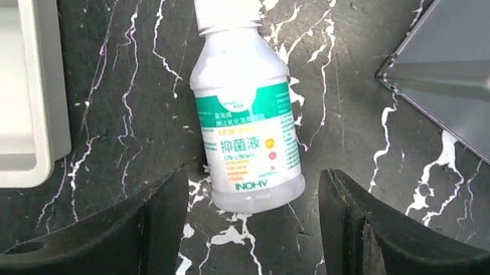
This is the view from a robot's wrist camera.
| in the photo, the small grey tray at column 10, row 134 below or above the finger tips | Above. |
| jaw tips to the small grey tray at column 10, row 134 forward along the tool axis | 2.1 inches. |
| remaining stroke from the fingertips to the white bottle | 1.6 inches. |
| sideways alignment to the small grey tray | 5.3 inches to the left. |
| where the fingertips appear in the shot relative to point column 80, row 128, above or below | Below. |
